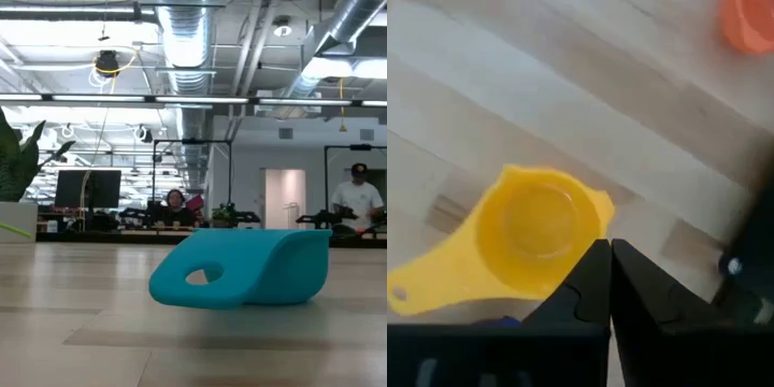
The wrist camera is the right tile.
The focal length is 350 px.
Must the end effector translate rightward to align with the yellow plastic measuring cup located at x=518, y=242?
no
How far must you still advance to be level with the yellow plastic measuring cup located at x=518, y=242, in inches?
4.5
